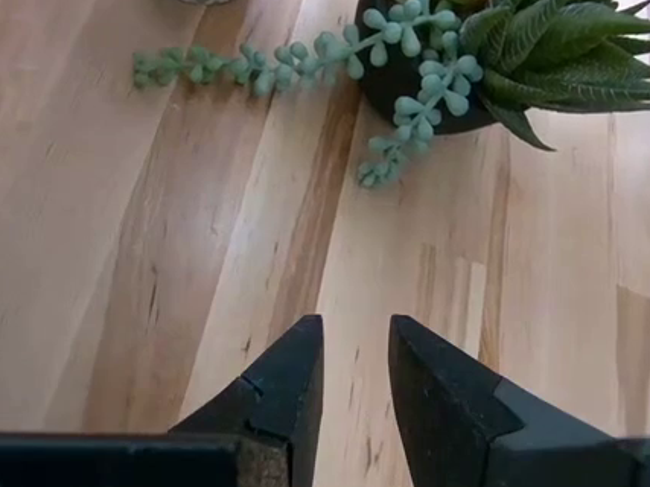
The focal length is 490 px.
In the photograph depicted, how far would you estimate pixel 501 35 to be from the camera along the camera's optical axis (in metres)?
0.182

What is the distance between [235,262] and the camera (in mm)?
208

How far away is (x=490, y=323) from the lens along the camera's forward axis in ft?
0.824

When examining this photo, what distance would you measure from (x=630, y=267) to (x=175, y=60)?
285 millimetres

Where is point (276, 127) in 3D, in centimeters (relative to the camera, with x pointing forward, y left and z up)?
(23.5, 2.3, 5.5)

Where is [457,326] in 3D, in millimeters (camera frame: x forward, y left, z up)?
(243, -65, -41)

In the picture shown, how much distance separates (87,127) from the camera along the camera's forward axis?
7.88 inches

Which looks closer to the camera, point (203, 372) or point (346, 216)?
point (203, 372)

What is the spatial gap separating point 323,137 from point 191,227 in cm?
8.1

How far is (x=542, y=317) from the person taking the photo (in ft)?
0.872

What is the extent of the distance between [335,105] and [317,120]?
1.5 centimetres

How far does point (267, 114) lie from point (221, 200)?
0.050 metres

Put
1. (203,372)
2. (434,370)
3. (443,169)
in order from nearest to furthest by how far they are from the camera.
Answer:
1. (434,370)
2. (203,372)
3. (443,169)

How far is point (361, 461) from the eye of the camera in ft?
0.670

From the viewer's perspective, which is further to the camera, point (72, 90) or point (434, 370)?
point (72, 90)

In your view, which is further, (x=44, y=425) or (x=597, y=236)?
(x=597, y=236)

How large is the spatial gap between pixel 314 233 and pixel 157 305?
76 millimetres

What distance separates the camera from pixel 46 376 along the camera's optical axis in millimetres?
169

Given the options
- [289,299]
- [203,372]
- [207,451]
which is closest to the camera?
[207,451]

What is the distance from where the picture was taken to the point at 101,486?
34 mm

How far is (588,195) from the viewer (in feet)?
1.012

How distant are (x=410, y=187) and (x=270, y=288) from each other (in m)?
0.094

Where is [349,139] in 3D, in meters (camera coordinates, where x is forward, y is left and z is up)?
(0.250, -0.012, 0.052)
